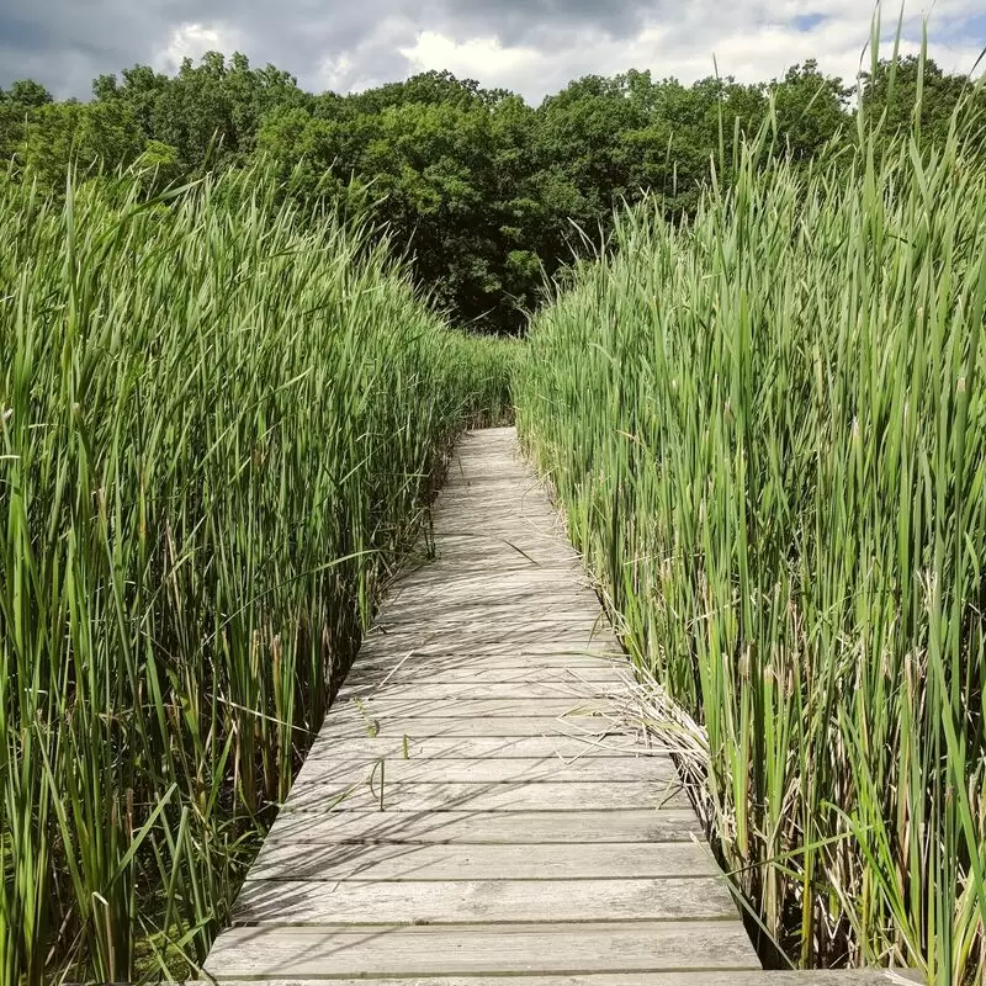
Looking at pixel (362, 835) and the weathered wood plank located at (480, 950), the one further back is pixel (362, 835).
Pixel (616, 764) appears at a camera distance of 3.81 m.
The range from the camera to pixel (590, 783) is 3.69 m.
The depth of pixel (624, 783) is 3.69 m.
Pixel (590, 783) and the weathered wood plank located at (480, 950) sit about 0.85 m from each other.
